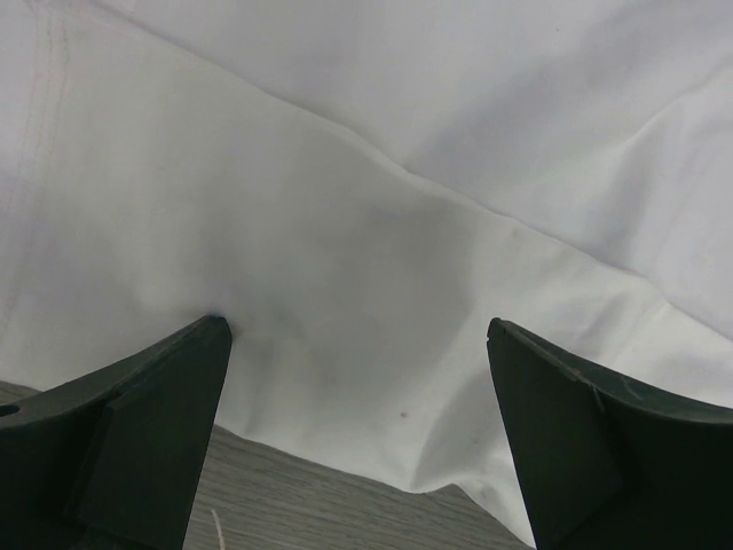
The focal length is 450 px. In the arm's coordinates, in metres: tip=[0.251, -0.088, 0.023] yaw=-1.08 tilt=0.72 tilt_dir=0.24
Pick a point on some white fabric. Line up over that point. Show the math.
White fabric: at (172, 194)
Spot straight below the gripper: (351, 323)
Gap right in the picture ≈ -0.056 m
Gap up in the picture ≈ 0.045 m
Picture right, in the arm's axes = (cos(yaw), sin(yaw)) = (cos(-1.08), sin(-1.08)) = (0.471, -0.882)
Picture up, in the arm's axes = (-sin(yaw), cos(yaw)) = (0.882, 0.471)
Move = gap right × picture right + gap up × picture up = -0.056 × (0.471, -0.882) + 0.045 × (0.882, 0.471) = (0.013, 0.071) m
New position = tip + move = (0.251, -0.088) + (0.013, 0.071) = (0.264, -0.017) m
Length of the move = √(0.013² + 0.071²) = 0.072 m
Lined up before moving (within 0.02 m)? 0.072 ≥ 0.02, so no
